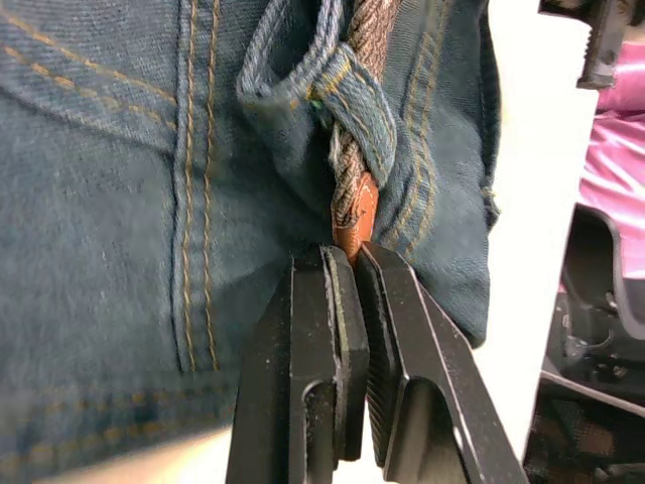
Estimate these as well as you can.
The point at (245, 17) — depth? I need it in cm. 8.7 cm
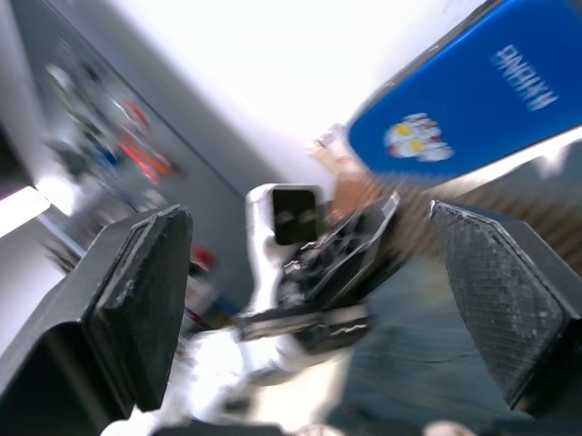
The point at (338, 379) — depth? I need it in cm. 45.5 cm
